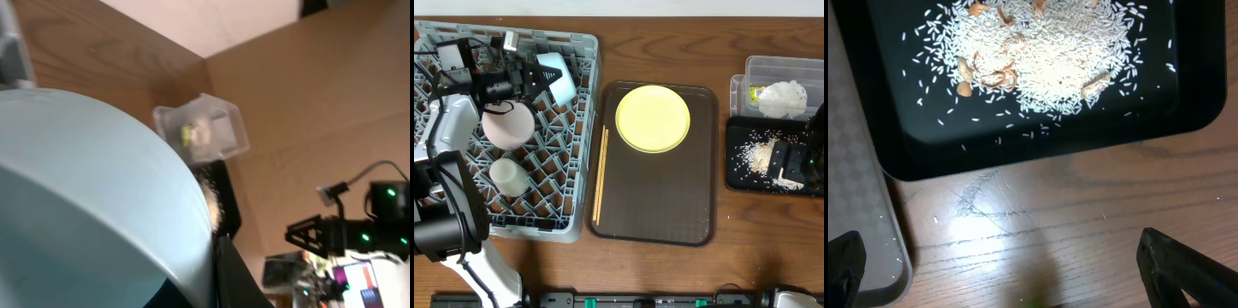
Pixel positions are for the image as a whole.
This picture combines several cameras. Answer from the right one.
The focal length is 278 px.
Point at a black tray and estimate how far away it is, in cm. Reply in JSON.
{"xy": [1173, 111], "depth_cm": 24.3}
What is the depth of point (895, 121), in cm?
25.5
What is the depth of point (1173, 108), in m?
0.243
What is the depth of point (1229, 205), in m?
0.263
